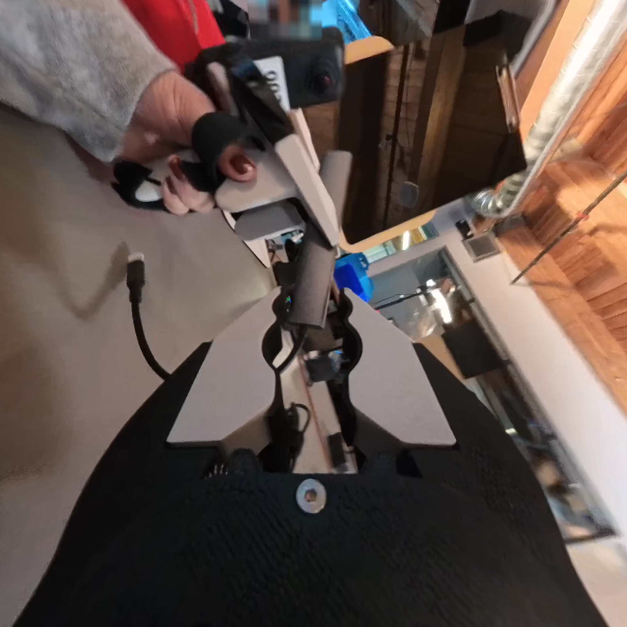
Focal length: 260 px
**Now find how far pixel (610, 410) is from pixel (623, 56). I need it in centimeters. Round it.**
~333 centimeters

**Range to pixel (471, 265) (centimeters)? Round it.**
~382 centimeters

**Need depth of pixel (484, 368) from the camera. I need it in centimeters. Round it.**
~141 centimeters

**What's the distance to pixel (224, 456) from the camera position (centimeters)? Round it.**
~6 centimeters

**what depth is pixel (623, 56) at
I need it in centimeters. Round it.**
~201 centimeters

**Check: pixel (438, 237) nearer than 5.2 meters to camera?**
Yep

